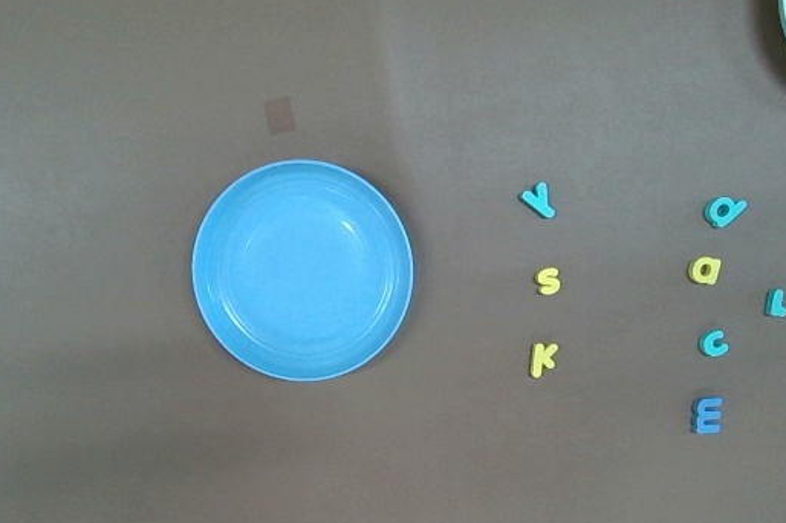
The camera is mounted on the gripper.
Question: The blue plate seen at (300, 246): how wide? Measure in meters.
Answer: 0.196 m

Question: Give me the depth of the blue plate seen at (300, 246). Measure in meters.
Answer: 0.543 m

